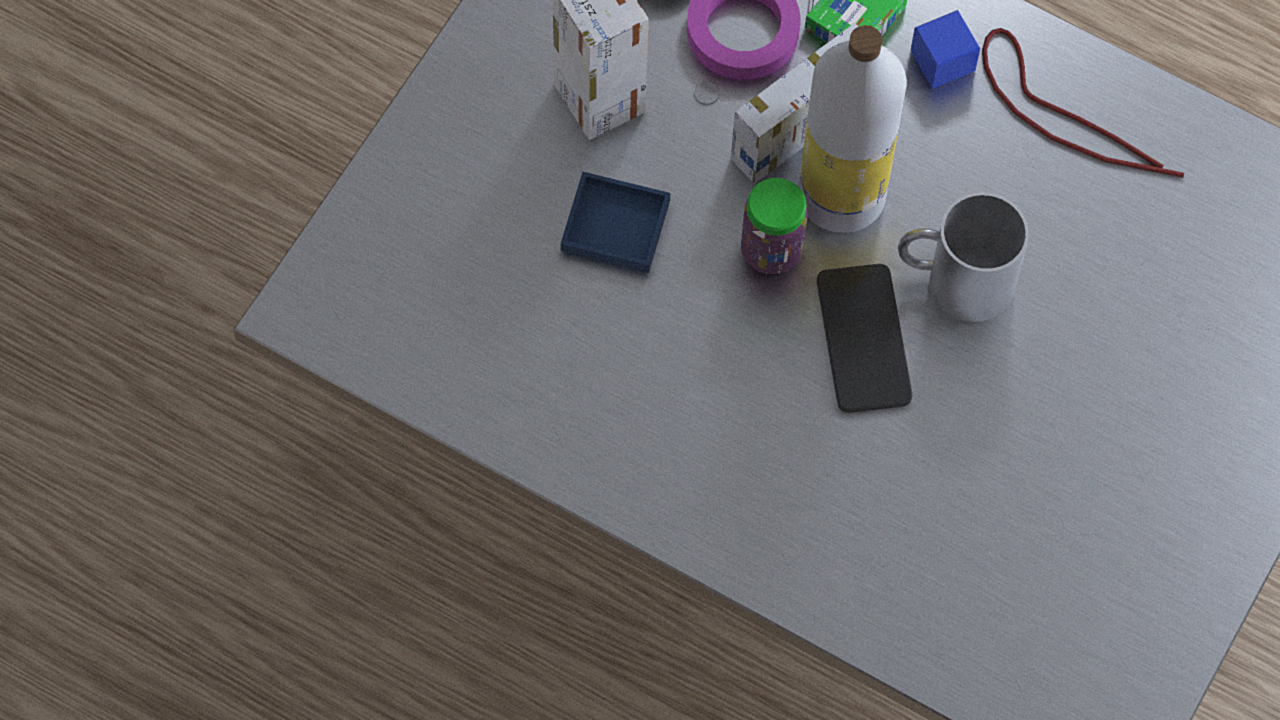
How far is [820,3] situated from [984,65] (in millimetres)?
178

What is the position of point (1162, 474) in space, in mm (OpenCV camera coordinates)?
(503, 110, 3307)

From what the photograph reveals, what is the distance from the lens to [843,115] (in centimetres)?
319.4

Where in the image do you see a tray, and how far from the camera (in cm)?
(615, 222), 340.4 cm

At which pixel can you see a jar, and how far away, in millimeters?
(774, 226), 3297 millimeters

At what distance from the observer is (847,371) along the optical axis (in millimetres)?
3337

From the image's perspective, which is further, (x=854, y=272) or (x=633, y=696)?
(x=633, y=696)

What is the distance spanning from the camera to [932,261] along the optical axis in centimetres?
336.0

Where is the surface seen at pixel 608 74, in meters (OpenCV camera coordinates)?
(-0.031, -0.278, 3.341)

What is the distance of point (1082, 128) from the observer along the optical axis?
3460 mm

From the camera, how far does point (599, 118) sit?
341.4cm

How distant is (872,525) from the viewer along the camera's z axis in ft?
10.76

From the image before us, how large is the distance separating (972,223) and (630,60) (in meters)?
0.37

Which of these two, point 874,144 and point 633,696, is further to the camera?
point 633,696

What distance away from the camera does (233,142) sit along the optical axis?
13.553 feet

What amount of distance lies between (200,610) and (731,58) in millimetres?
936

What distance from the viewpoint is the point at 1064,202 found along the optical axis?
11.238 feet

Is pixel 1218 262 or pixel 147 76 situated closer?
pixel 1218 262

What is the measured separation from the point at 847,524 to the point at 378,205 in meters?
0.57
